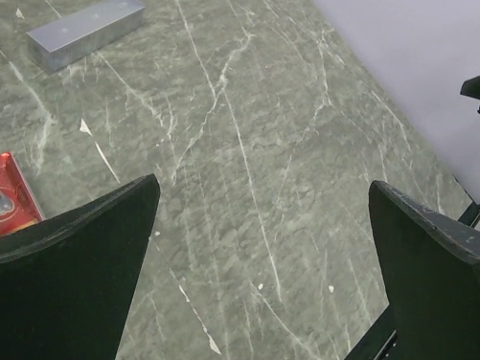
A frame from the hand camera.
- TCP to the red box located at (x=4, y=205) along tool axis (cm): 9.2
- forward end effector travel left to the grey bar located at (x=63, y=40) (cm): 31.1
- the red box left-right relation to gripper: left
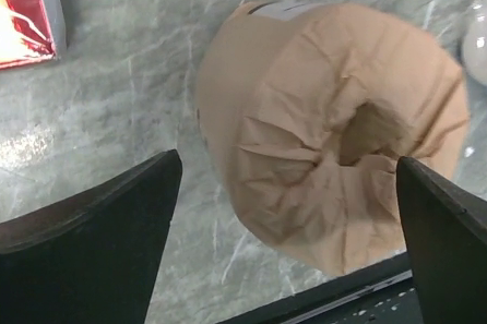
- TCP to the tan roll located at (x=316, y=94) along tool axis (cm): 1.9
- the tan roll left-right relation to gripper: right
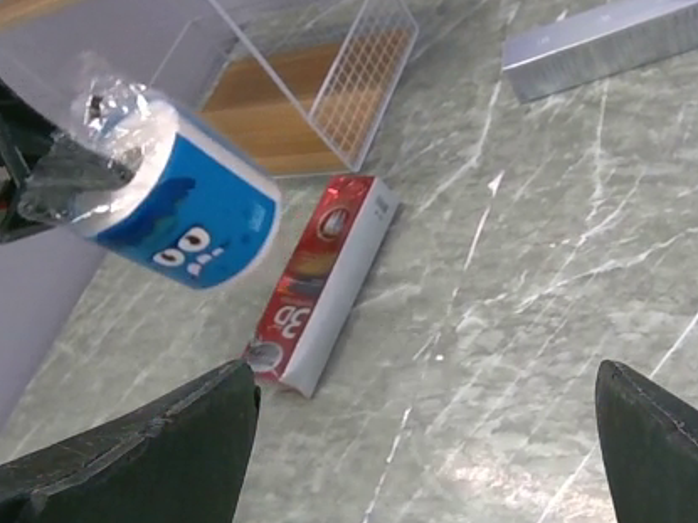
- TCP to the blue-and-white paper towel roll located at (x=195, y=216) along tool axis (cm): 25.8
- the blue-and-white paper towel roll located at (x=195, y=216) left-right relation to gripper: left
